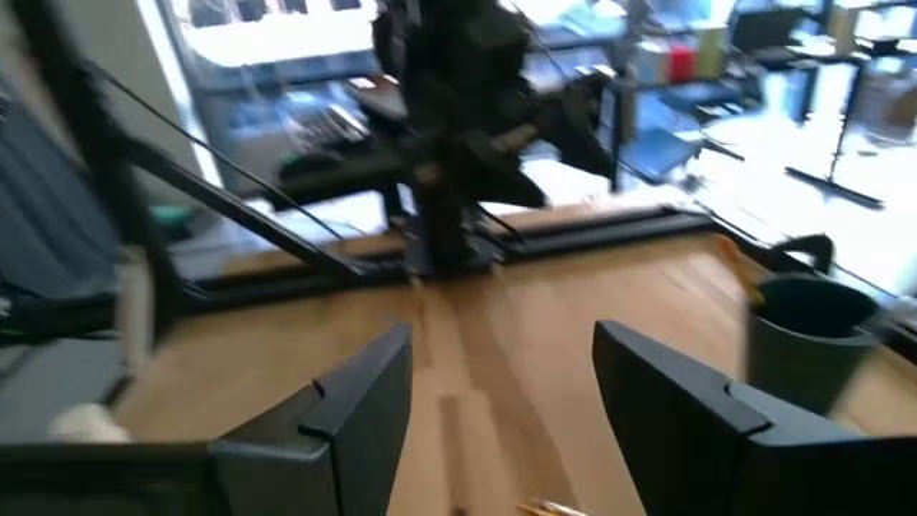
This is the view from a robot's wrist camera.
How far ahead of the fingertips, along the gripper's axis, is the teal cup at (810, 343)? (in inches)
6
vertical gripper-frame offset to the teal cup at (810, 343)? (in inches)
down 4
What's the horizontal offset of the teal cup at (810, 343) from the tool tip in this view? (in inches)
right 8
